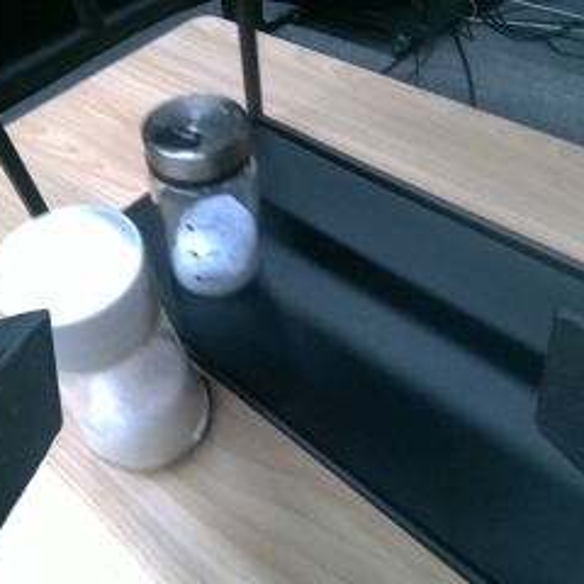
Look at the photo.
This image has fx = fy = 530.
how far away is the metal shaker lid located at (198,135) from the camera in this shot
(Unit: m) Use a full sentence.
The distance from the camera to the metal shaker lid located at (198,135) is 0.252 m.

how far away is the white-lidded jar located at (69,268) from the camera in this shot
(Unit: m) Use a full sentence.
The distance from the camera to the white-lidded jar located at (69,268) is 0.179 m.

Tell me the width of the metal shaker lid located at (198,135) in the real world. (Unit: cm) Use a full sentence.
The span of the metal shaker lid located at (198,135) from edge to edge is 5.0 cm.

